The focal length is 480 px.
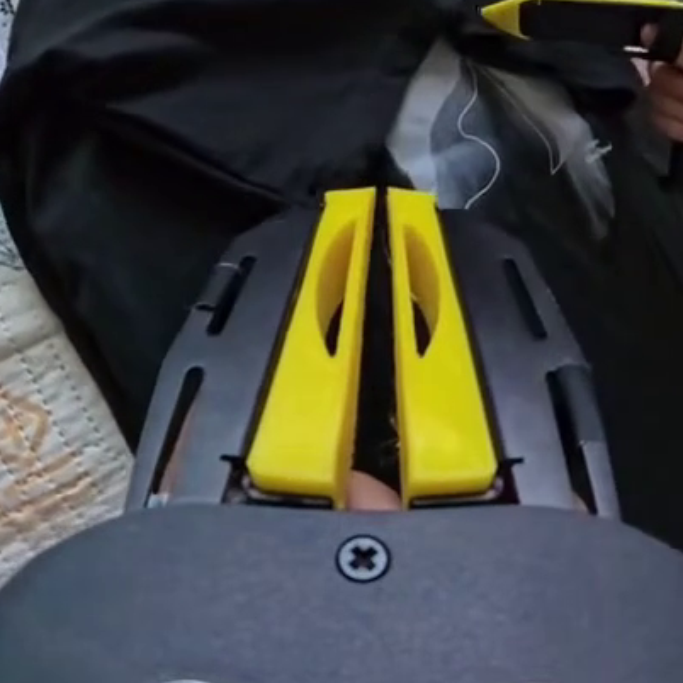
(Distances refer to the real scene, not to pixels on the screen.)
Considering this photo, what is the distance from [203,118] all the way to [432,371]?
0.153 m

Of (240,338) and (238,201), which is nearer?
(240,338)

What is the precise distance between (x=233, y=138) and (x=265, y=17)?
0.068 meters

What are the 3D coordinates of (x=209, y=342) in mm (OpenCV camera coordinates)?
(-23, 1, 84)

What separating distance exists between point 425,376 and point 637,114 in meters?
0.397

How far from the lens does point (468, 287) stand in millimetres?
90

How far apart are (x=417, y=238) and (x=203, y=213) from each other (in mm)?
109

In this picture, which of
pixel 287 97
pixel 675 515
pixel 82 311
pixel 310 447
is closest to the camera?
pixel 310 447

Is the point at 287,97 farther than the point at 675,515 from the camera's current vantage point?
No

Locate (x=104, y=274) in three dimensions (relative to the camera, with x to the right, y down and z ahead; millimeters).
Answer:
(-87, -20, 164)

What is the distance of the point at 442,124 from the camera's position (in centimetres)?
23.9

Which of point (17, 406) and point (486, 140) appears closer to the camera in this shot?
point (17, 406)

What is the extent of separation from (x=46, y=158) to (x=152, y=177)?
4.4 cm

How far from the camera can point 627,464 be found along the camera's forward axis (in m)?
0.275

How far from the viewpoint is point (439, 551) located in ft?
0.185

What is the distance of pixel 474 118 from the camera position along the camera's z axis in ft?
0.818

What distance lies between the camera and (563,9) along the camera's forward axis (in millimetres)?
190

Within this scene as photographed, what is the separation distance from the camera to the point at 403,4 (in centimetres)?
21.3

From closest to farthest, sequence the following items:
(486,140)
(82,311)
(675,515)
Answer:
(82,311) < (486,140) < (675,515)

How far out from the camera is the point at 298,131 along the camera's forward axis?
0.195 m

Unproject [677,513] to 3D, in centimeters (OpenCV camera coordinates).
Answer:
(23.7, 14.6, 30.0)

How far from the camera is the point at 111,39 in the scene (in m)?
0.154

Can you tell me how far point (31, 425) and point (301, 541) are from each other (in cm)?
16.8
